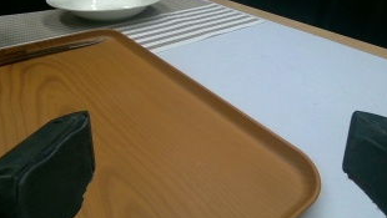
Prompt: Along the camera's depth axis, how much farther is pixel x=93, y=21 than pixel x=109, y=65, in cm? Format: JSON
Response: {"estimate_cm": 13.9}

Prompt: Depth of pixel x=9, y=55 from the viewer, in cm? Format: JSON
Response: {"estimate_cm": 35.5}

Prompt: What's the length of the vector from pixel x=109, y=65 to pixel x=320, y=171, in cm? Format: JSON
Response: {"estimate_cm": 26.4}

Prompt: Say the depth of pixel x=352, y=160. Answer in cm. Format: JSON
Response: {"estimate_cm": 8.6}

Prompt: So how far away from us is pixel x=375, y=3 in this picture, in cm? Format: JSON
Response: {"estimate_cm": 96.1}

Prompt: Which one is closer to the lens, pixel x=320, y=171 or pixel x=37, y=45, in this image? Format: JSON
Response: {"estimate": "pixel x=320, y=171"}

